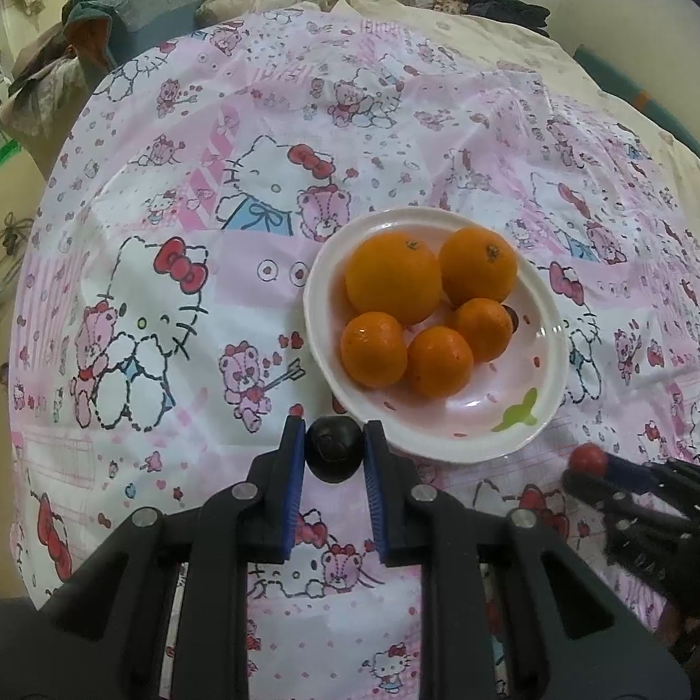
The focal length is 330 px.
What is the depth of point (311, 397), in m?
0.198
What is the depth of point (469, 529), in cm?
6.2
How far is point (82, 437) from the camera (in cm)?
15.4
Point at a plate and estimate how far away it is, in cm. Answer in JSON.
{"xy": [553, 371], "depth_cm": 20.3}
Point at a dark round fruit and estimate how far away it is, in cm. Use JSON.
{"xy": [333, 449], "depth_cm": 10.9}
